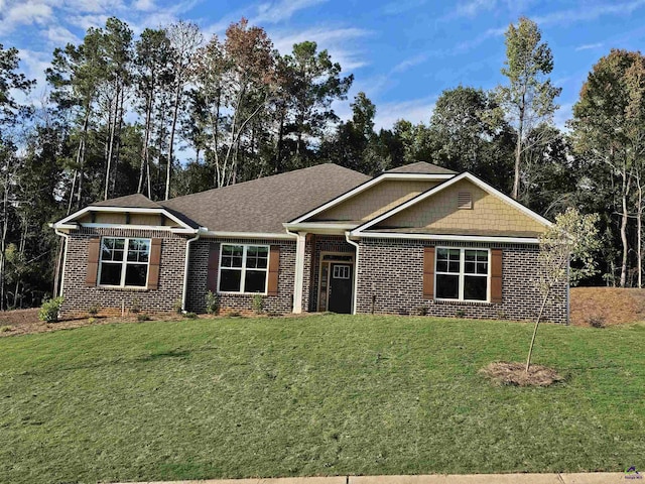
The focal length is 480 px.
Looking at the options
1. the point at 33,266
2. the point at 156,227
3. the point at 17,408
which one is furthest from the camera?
the point at 33,266

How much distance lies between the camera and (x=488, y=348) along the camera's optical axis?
32.2 feet

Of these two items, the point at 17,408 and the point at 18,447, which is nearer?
the point at 18,447

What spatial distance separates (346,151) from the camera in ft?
129

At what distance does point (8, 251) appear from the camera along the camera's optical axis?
29.9 metres

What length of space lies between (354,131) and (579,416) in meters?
34.6

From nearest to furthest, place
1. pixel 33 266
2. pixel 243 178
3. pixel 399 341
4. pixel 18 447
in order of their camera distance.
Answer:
pixel 18 447
pixel 399 341
pixel 33 266
pixel 243 178

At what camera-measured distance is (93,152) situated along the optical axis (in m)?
34.3

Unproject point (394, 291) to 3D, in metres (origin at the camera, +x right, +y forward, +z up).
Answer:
(2.09, 13.78, -1.45)

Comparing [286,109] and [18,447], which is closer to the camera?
[18,447]

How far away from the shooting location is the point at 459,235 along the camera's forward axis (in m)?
13.7

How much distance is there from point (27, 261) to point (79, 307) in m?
19.6

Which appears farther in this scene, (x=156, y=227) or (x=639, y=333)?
(x=156, y=227)

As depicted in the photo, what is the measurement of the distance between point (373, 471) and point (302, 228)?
32.9ft

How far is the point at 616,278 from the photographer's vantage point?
2844 cm

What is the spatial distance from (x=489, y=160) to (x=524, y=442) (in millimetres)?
30385

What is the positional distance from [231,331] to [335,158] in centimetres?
2875

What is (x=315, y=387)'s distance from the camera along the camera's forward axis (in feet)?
25.8

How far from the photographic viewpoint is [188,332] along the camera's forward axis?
11742 millimetres

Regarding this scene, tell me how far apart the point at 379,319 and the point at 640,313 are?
1323 cm

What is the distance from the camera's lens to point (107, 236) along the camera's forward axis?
594 inches

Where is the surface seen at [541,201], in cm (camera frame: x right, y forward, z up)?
(1461, 3169, 272)

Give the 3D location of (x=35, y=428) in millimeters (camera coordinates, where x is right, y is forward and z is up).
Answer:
(-4137, 6859, -2683)
